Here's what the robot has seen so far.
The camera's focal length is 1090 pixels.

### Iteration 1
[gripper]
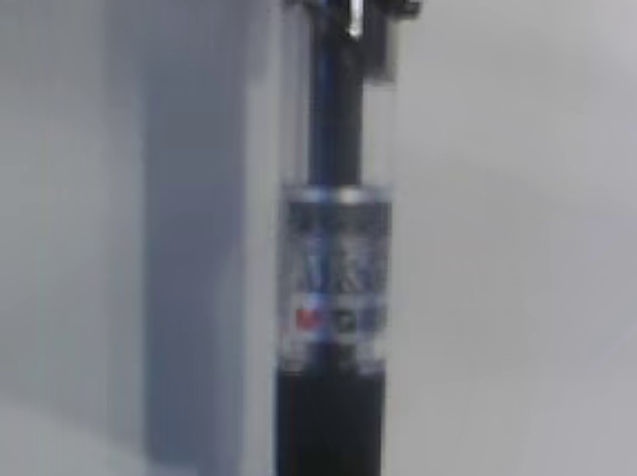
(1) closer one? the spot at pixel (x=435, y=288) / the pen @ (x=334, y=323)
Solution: the pen @ (x=334, y=323)

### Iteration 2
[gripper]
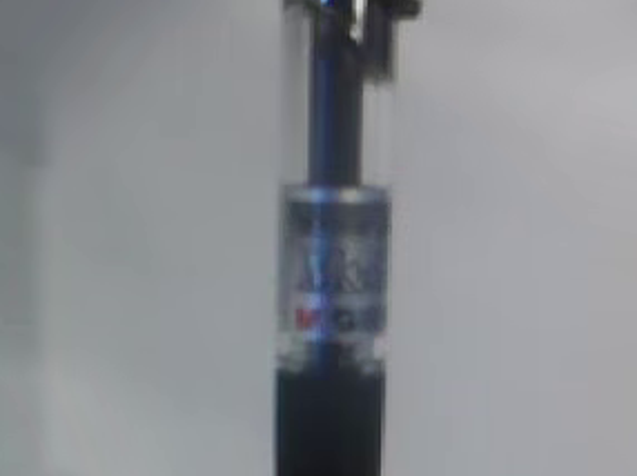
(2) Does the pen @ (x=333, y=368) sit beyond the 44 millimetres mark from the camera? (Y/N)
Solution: Y
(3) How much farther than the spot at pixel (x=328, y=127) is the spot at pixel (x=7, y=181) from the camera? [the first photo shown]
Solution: 37 millimetres
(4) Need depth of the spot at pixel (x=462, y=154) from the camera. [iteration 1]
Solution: 142 millimetres
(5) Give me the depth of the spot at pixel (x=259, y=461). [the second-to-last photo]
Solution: 144 millimetres
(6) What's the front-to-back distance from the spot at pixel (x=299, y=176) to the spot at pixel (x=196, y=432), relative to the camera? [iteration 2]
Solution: 99 millimetres
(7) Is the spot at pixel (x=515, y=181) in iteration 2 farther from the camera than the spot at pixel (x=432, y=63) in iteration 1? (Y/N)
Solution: Y
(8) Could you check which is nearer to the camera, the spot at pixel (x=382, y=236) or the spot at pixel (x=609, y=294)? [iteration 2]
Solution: the spot at pixel (x=382, y=236)
